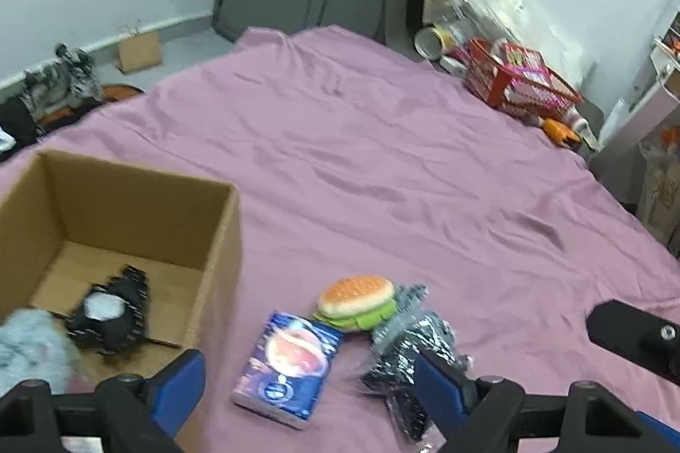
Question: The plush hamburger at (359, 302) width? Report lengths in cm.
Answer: 5.2

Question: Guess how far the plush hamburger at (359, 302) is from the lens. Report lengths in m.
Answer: 0.285

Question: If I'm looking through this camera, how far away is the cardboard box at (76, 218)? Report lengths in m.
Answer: 0.286

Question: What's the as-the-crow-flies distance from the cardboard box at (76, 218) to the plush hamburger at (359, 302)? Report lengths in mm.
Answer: 211

